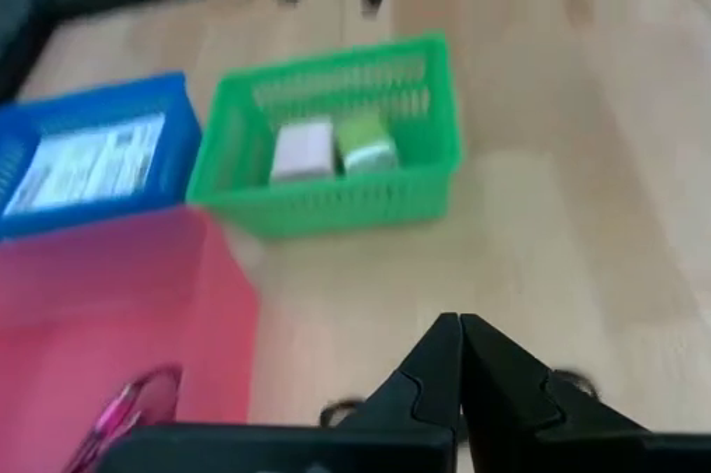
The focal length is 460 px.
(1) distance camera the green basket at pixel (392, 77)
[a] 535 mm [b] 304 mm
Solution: [b] 304 mm
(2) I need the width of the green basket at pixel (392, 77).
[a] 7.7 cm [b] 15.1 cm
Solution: [b] 15.1 cm
